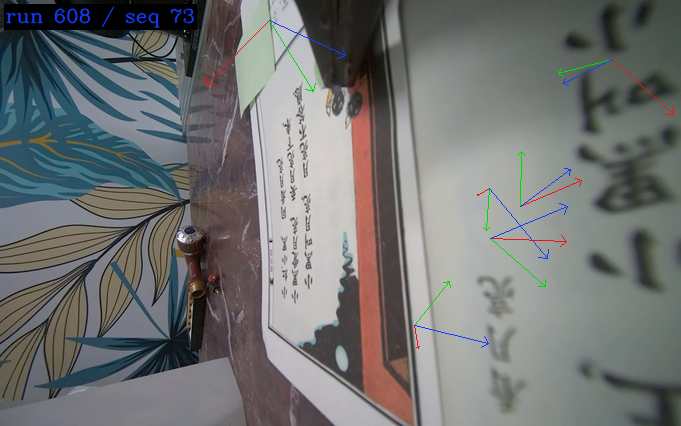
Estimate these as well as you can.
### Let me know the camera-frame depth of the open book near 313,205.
12 centimeters

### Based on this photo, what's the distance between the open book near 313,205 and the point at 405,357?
8 centimeters

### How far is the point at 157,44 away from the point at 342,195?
84 centimeters

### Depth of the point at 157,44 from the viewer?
64 centimeters

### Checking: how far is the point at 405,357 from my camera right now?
8 centimeters

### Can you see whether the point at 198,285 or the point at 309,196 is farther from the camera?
The point at 198,285

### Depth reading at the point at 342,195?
10 centimeters

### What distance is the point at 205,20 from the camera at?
34 centimeters

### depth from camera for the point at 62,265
46 centimeters

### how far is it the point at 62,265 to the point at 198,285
33 centimeters

